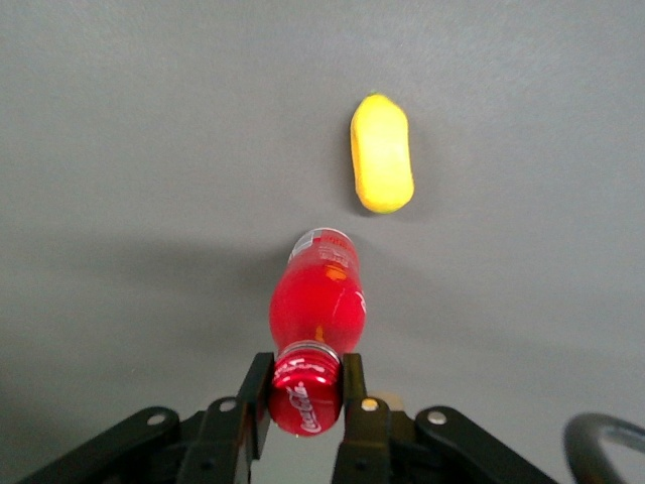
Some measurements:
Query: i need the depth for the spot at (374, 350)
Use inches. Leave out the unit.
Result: 14.1
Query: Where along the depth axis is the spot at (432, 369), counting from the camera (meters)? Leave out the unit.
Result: 0.362
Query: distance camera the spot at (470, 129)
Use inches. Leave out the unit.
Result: 12.3
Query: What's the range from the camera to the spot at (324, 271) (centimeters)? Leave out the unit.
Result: 20.8
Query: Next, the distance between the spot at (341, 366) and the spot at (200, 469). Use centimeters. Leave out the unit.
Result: 7.2
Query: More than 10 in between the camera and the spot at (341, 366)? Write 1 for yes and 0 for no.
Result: 0
